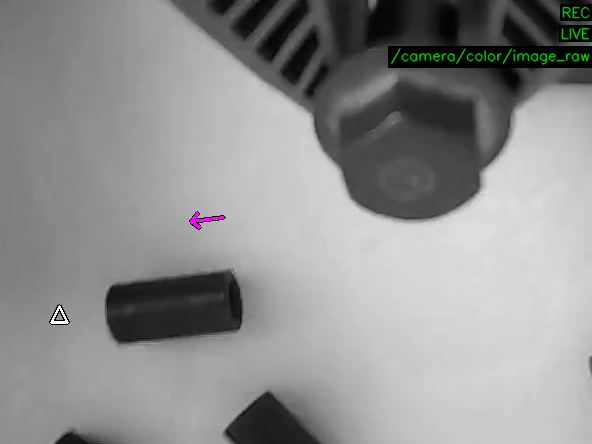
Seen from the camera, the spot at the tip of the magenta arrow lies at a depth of 0.273 metres.
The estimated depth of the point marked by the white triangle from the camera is 0.268 metres.
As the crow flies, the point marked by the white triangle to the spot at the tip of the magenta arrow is 0.097 metres.
